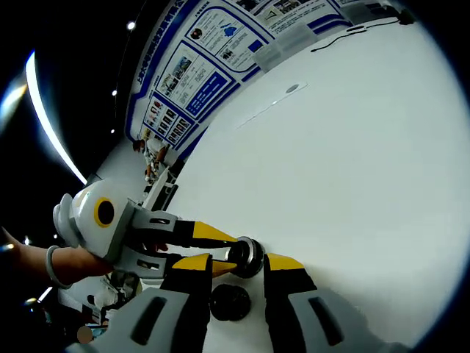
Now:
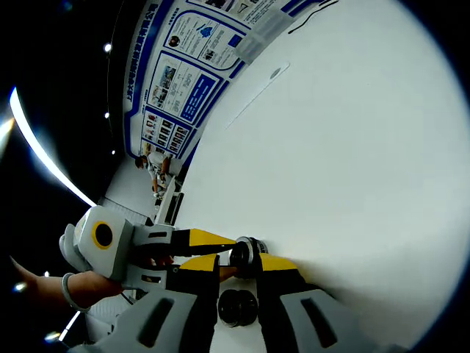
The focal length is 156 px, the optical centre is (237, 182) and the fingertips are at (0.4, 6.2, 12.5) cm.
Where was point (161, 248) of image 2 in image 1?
[161, 235]
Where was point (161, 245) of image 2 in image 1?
[161, 232]
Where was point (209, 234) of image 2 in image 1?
[213, 229]
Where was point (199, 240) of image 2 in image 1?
[202, 233]
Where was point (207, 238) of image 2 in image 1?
[210, 233]
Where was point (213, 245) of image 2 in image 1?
[215, 240]
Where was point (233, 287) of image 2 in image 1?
[227, 283]
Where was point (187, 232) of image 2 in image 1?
[192, 223]
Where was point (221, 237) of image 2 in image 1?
[224, 234]
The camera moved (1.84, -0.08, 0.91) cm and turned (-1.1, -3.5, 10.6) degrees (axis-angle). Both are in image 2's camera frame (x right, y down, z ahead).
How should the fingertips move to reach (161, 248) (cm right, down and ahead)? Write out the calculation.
Same point in image 1: (161, 235)
Lens distortion: too large to triangulate
Depth by eye: about 15.3 cm
Right of the camera: about -8.8 cm
Down from the camera: about 7.7 cm
Offset = (right, down, depth) - fingertips = (-8.8, 7.7, 15.3) - (0.4, 6.2, 12.5) = (-9.2, 1.5, 2.8) cm
If I closed now, would that point be between the fingertips? no
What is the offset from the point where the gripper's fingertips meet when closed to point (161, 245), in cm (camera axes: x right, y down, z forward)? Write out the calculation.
Same point in image 1: (161, 232)
Lens distortion: too large to triangulate
Depth by eye: about 15.0 cm
Right of the camera: about -8.6 cm
Down from the camera: about 7.2 cm
Offset = (right, down, depth) - fingertips = (-8.6, 7.2, 15.0) - (0.4, 6.2, 12.5) = (-9.0, 1.0, 2.5) cm
If I closed now, would that point be between the fingertips? no
